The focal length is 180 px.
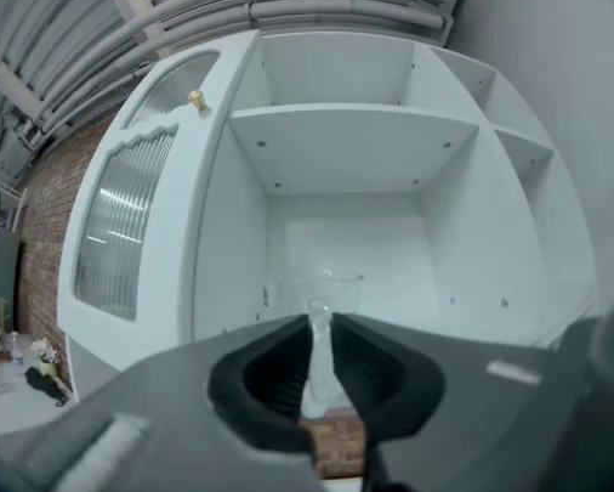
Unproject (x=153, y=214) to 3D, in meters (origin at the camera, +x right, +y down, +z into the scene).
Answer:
(-0.164, -0.029, 0.161)

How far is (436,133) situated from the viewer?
22.3 centimetres

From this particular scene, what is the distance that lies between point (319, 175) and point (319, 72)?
1.059ft

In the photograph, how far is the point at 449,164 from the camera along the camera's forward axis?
0.280 metres

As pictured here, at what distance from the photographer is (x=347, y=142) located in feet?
0.863

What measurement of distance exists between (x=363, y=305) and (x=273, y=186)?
12.90 inches

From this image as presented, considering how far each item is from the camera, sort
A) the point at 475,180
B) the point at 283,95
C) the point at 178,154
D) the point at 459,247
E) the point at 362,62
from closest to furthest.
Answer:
the point at 178,154, the point at 475,180, the point at 459,247, the point at 362,62, the point at 283,95

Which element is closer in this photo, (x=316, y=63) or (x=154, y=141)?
(x=154, y=141)

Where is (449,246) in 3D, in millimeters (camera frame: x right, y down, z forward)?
(288, 7, 316)

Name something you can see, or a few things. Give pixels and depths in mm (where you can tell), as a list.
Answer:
- open door (130, 225)
- small gold knob (197, 101): 173 mm

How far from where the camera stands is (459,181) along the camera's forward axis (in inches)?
10.42

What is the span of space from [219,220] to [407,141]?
31.1 centimetres

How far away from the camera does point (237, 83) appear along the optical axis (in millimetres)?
216

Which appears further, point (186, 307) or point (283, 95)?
point (283, 95)

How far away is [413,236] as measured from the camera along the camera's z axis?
402mm

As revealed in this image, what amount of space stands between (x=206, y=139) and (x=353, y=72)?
468 mm

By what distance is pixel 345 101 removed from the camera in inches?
18.30

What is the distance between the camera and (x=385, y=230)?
0.410 m
